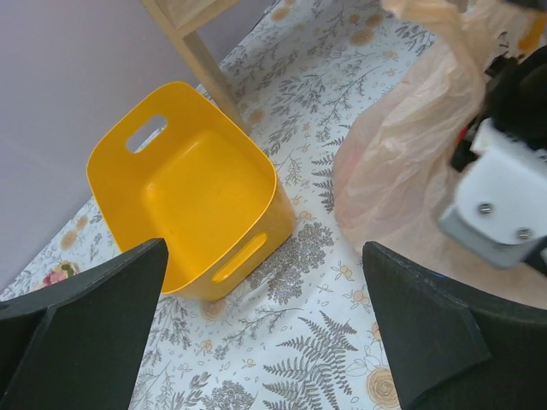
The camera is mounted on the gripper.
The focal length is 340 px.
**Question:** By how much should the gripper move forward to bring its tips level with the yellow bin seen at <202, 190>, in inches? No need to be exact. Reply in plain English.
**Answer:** The remaining forward travel before the fingers are even with the yellow bin seen at <202, 190> is 12 inches.

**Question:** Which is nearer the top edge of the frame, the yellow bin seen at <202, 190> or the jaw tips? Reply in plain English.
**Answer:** The yellow bin seen at <202, 190> is nearer the top of the frame than the jaw tips.

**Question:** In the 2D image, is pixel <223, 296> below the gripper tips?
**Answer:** Yes.

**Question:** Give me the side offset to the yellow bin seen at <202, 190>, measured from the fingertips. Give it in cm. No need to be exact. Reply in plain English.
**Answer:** I need to move sideways to line up with the yellow bin seen at <202, 190>, and the move is 11 centimeters left.

